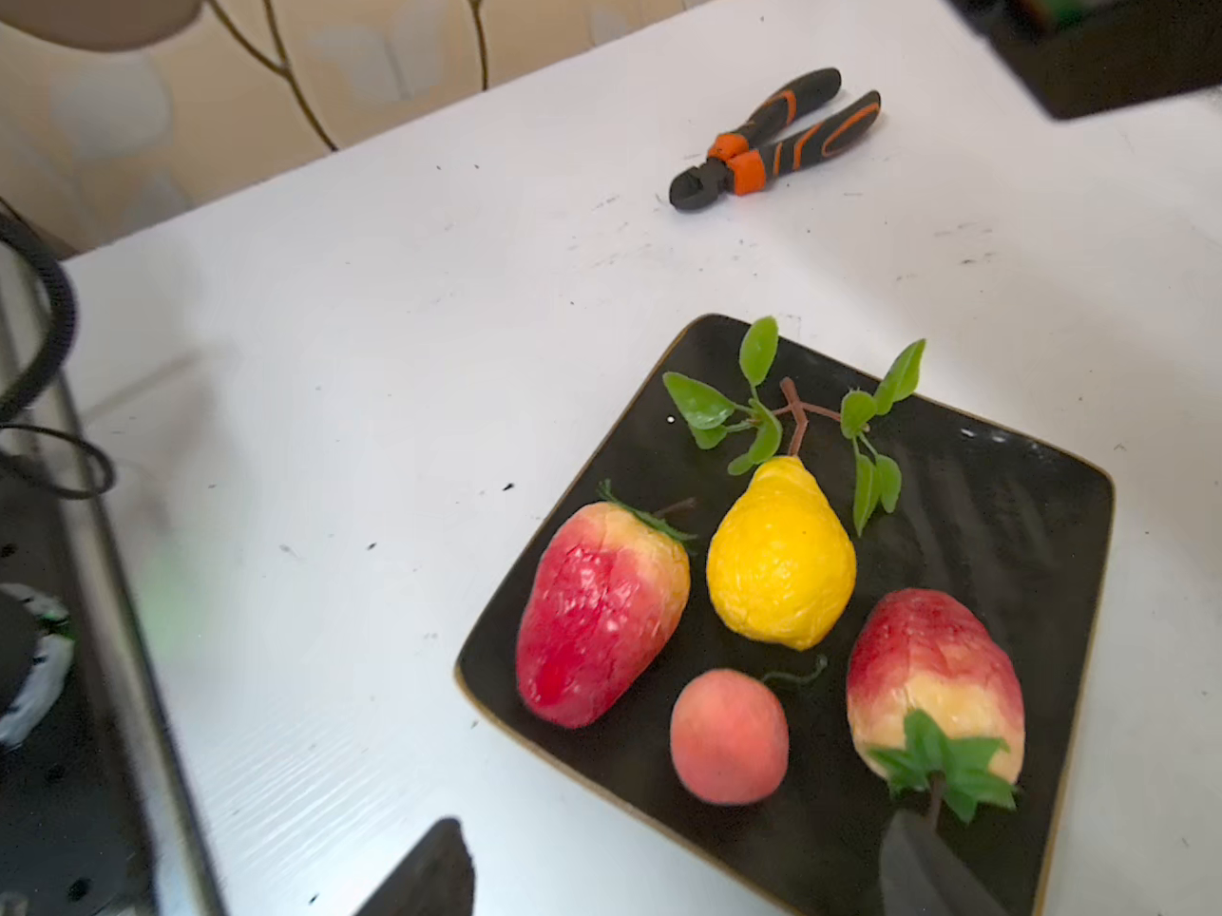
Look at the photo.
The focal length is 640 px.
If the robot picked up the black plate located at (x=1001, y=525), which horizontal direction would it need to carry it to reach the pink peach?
Left.
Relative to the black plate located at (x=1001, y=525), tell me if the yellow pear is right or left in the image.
Left.
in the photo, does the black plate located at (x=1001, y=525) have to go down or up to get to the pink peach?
Down.
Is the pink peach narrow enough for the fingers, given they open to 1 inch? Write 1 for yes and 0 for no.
0
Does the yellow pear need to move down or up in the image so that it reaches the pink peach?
Down.
